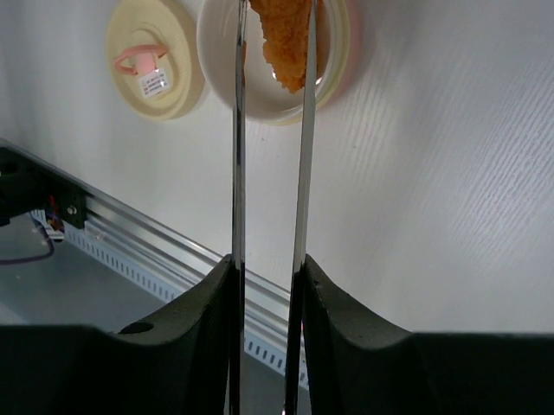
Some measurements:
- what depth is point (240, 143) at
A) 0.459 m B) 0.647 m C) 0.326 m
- C
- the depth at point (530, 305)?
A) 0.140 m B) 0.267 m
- B
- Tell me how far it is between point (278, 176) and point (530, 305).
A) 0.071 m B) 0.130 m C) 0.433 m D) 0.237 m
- D
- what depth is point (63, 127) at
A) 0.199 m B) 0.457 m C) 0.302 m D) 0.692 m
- B
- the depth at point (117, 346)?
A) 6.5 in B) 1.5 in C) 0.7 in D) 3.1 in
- B
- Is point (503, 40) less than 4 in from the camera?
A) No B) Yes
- A
